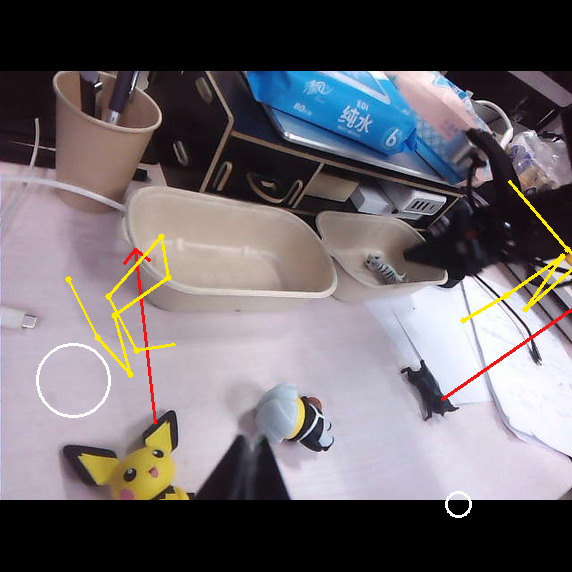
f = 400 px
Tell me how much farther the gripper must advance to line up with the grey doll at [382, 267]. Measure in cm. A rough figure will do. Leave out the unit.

39

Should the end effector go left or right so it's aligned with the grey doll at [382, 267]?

right

